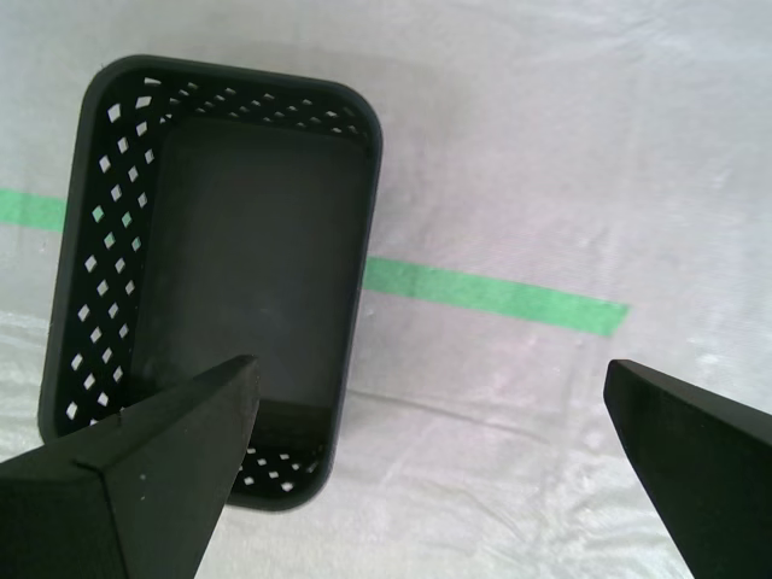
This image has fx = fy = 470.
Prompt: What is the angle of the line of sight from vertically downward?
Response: 3°

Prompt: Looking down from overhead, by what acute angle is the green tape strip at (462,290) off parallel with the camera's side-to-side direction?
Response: 11°

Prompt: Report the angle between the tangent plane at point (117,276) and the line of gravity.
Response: 3°

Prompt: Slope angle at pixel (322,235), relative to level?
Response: 1°

